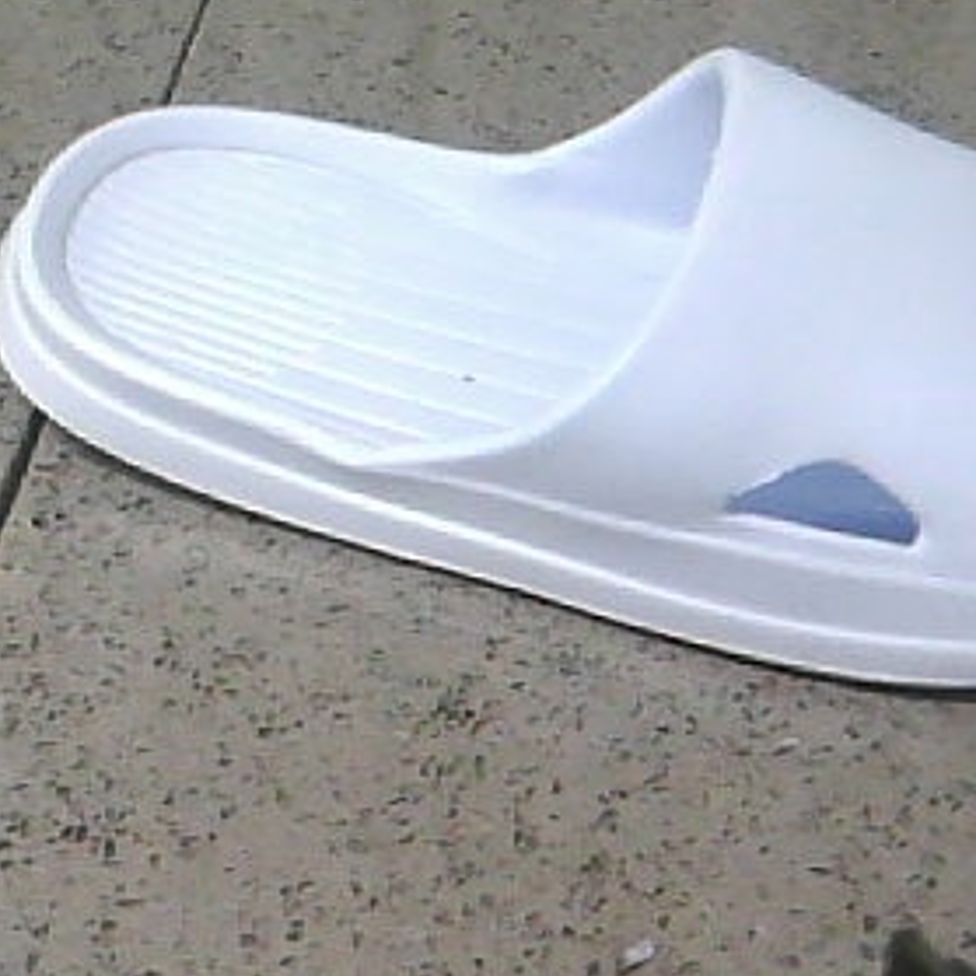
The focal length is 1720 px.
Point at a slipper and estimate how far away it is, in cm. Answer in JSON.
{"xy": [764, 372], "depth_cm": 27.2}
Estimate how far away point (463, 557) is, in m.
0.298
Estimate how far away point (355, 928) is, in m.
0.259
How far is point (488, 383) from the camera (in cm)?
30.8
